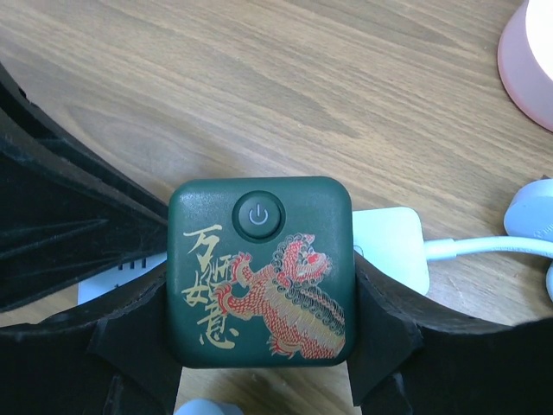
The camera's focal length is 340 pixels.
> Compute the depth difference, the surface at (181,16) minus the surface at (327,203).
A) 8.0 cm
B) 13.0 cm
B
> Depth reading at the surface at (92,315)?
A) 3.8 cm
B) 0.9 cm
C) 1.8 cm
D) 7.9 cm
D
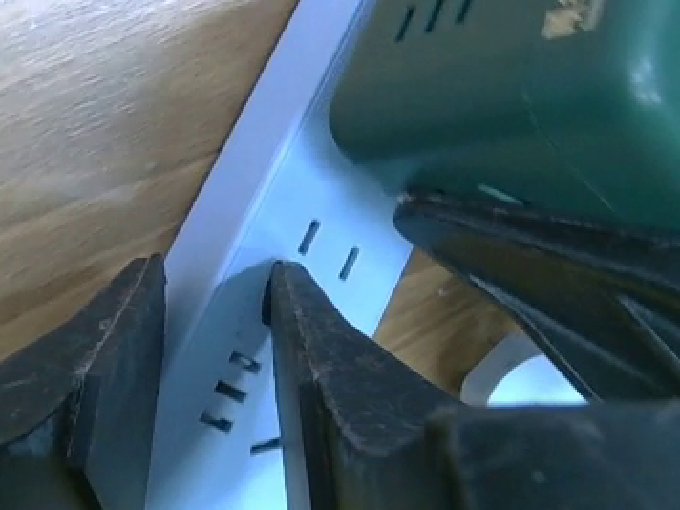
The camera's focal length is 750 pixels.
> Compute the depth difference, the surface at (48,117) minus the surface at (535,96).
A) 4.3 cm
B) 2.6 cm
A
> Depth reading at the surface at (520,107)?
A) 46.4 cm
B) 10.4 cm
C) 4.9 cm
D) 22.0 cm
B
